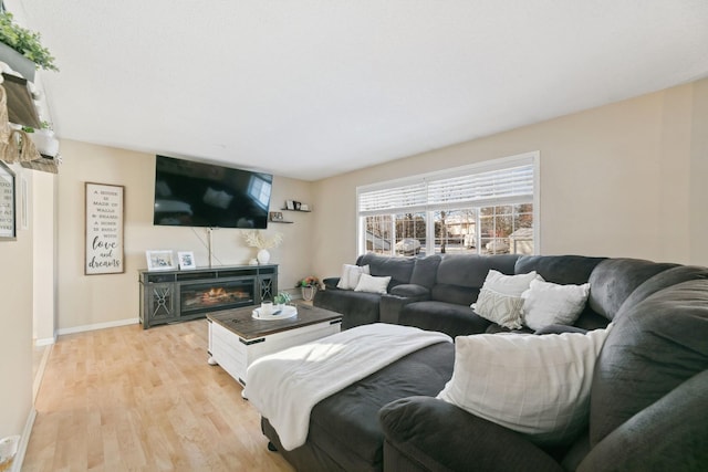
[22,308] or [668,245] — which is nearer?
[22,308]

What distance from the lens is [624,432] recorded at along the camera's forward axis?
54 cm

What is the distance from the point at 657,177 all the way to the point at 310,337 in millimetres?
3268

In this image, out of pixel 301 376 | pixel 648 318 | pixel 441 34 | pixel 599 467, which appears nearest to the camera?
pixel 599 467

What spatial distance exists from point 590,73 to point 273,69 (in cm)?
236

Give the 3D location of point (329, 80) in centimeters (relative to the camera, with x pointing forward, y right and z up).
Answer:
(233, -19, 121)

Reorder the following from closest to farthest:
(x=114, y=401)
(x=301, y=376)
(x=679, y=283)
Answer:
(x=679, y=283)
(x=301, y=376)
(x=114, y=401)

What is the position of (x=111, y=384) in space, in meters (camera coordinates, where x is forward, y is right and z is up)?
(2.43, -1.97, -1.20)

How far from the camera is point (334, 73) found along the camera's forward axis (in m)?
2.24

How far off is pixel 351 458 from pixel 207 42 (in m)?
2.38

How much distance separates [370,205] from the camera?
5.13m

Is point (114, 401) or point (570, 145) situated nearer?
point (114, 401)

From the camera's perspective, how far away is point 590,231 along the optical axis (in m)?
2.91

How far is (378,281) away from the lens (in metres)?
3.93

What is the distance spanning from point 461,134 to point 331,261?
3247 mm

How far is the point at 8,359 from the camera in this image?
4.59 feet

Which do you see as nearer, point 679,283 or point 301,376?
point 679,283

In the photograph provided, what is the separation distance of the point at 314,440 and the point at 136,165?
451 centimetres

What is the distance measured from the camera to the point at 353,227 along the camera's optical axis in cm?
532

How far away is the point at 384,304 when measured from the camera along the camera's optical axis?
3381 mm

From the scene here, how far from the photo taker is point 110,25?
5.78ft

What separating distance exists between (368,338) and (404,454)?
3.36ft

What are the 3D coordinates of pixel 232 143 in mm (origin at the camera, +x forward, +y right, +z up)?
(3861, -1562, 1198)
